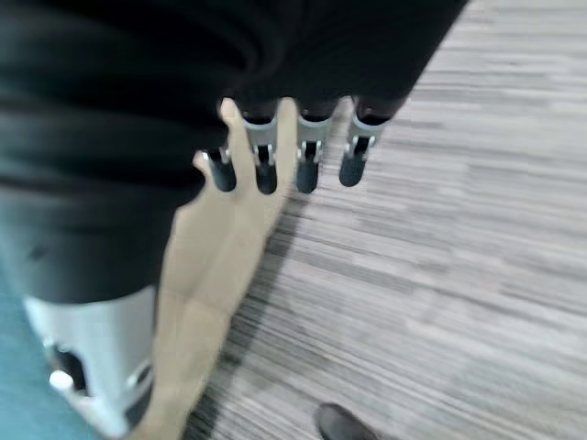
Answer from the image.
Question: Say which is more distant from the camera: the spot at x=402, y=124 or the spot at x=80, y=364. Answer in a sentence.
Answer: For the spot at x=402, y=124 versus the spot at x=80, y=364, the deeper object is the spot at x=402, y=124.

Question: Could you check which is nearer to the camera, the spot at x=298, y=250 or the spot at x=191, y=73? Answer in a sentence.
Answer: Of the spot at x=298, y=250 and the spot at x=191, y=73, nearest the camera position is the spot at x=191, y=73.

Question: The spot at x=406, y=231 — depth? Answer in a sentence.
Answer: In camera coordinates, the spot at x=406, y=231 has a depth of 62.8cm.

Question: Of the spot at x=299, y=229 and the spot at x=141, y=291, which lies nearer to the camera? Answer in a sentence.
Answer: In this photo, of the spot at x=299, y=229 and the spot at x=141, y=291, the one closer to the camera is the spot at x=141, y=291.

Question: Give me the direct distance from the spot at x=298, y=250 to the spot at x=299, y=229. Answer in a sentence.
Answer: Taking depth into account, the spot at x=298, y=250 and the spot at x=299, y=229 are 5.7cm apart.

